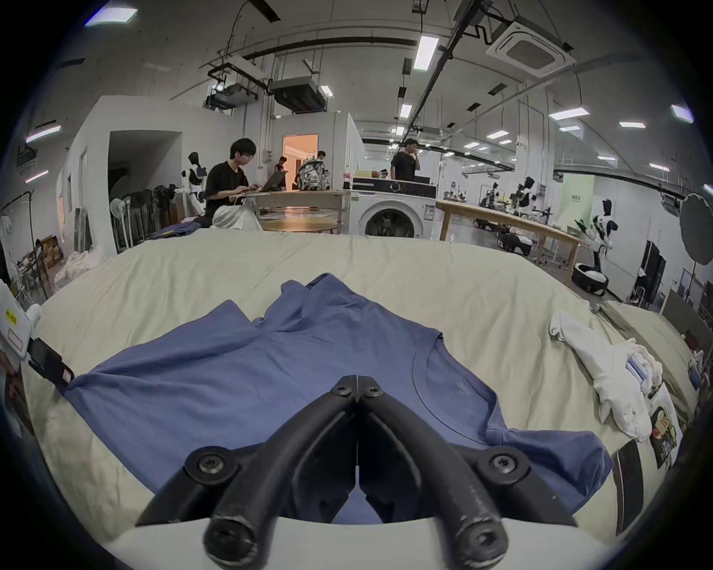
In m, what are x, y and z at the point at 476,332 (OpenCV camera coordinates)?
(0.214, 0.085, 0.332)

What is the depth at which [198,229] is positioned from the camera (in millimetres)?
953

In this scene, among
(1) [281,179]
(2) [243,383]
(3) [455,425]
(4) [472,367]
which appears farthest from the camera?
(1) [281,179]

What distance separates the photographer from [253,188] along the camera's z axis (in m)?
1.536

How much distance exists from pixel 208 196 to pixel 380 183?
1.452 m

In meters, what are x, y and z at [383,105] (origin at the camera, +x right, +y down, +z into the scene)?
(0.975, -6.590, 5.879)

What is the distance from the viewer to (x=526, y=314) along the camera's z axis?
0.382m

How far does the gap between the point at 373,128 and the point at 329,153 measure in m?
2.751

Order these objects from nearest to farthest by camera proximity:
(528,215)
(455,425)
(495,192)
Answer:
(455,425) → (528,215) → (495,192)

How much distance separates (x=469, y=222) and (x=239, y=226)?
6901mm

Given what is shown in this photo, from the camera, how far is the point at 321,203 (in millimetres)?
1541

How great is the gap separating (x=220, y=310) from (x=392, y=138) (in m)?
8.665

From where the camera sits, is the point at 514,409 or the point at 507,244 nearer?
the point at 514,409

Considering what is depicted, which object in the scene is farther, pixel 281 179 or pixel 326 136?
pixel 326 136

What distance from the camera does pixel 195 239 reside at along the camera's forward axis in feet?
2.488

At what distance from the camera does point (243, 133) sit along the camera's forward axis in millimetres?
4553

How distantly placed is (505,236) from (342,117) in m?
5.394

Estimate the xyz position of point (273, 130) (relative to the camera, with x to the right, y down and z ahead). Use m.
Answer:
(-2.580, -4.834, 5.119)

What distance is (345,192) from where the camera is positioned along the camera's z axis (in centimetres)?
139.4

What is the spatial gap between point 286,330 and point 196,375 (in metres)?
0.158

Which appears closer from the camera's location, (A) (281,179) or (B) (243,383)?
(B) (243,383)

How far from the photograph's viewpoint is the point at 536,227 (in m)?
1.261

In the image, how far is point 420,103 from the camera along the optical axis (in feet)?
15.746
